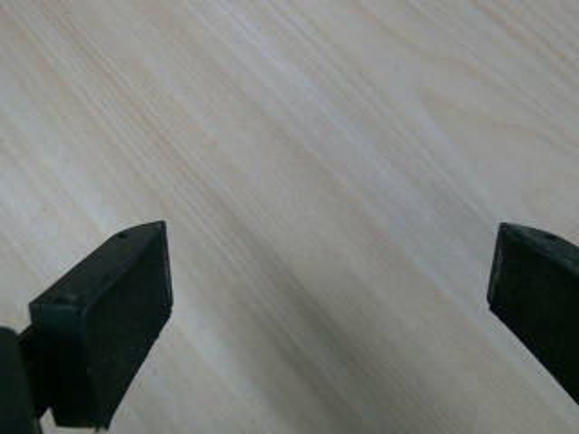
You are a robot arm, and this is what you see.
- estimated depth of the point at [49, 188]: 15.4 cm
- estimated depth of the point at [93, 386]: 6.6 cm
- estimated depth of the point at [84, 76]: 16.4 cm
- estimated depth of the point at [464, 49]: 16.8 cm
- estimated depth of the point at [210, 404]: 13.8 cm
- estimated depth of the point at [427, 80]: 16.5 cm
